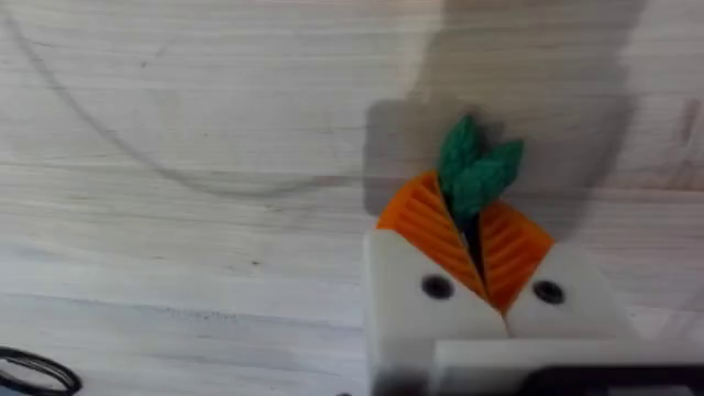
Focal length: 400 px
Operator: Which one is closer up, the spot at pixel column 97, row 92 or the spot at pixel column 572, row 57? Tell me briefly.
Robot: The spot at pixel column 572, row 57 is nearer.
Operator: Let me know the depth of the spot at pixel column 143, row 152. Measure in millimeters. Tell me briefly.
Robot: Depth: 213 millimetres.
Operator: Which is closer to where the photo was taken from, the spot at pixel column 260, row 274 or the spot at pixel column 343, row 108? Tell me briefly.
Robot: The spot at pixel column 343, row 108 sits closer.
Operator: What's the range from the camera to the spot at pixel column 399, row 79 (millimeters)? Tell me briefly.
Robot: 172 millimetres or so.
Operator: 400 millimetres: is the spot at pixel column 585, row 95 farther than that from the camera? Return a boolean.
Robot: false
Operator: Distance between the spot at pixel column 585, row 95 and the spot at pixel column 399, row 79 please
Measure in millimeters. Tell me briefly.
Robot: Estimated: 77 millimetres.
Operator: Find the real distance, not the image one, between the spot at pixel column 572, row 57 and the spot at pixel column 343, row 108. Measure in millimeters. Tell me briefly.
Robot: Somewhere around 95 millimetres.
